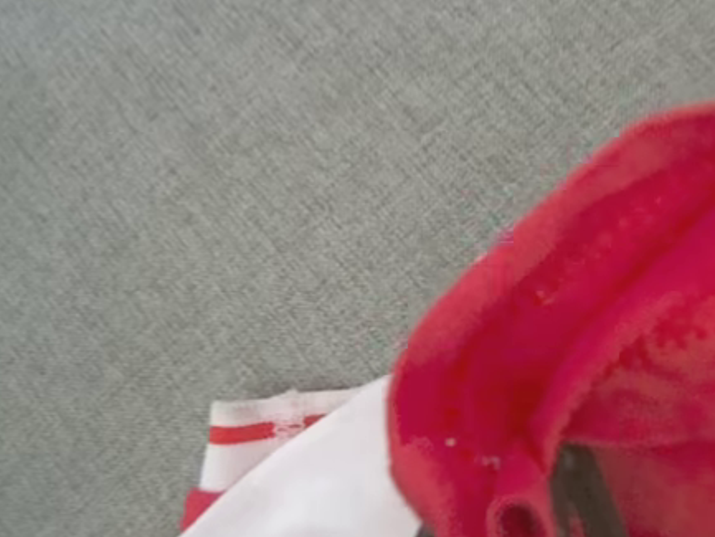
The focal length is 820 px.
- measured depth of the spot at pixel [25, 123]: 19.8 cm
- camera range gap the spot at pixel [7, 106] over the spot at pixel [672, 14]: 3.8 cm
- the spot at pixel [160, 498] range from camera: 16.8 cm
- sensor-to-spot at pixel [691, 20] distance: 16.1 cm
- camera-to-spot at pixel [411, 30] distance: 17.6 cm
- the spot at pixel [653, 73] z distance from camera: 16.0 cm
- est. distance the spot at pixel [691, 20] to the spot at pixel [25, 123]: 14.6 cm
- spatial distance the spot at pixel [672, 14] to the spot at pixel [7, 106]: 14.8 cm
